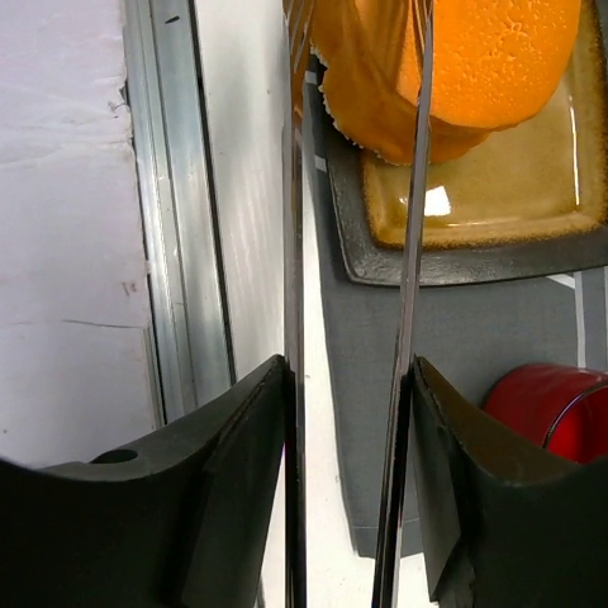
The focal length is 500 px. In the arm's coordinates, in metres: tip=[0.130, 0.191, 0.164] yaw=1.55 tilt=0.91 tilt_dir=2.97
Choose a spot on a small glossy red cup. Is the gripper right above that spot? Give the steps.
Small glossy red cup: at (585, 414)
Where the gripper would land: (311, 340)
Gap right in the image ≈ 0.177 m
Gap up in the image ≈ -0.047 m
Image right, in the arm's axes = (cos(yaw), sin(yaw)) = (cos(1.55), sin(1.55)) = (0.021, 1.000)
Image up, in the arm's axes = (-sin(yaw), cos(yaw)) = (-1.000, 0.021)
Move = gap right × image right + gap up × image up = 0.177 × (0.021, 1.000) + (-0.047) × (-1.000, 0.021) = (0.051, 0.176) m
Target = tip + move = (0.130, 0.191) + (0.051, 0.176) = (0.181, 0.367) m
Length of the move = √(0.051² + 0.176²) = 0.183 m
Lined up (within 0.02 m)? 0.183 ≥ 0.02, so no
